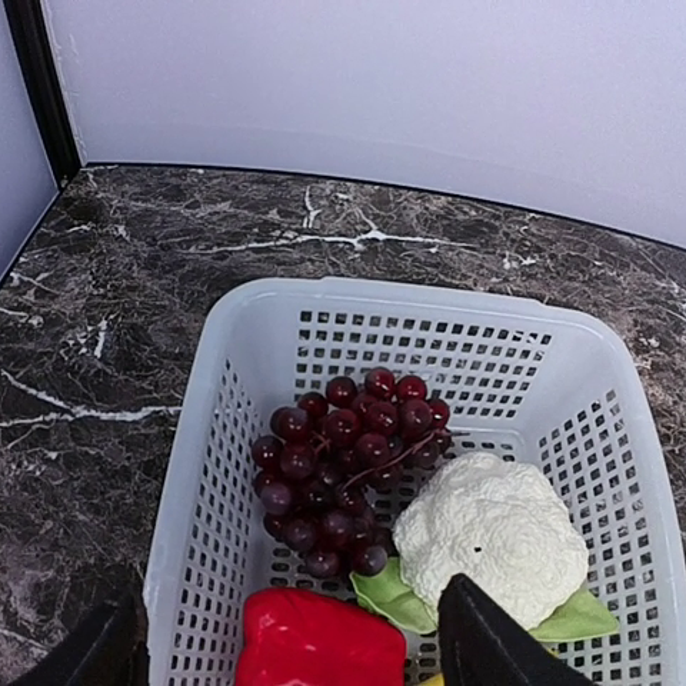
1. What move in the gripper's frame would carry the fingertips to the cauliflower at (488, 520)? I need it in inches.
right 4.1 in, down 3.5 in, forward 4.3 in
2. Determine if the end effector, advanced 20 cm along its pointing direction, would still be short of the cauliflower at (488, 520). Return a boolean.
false
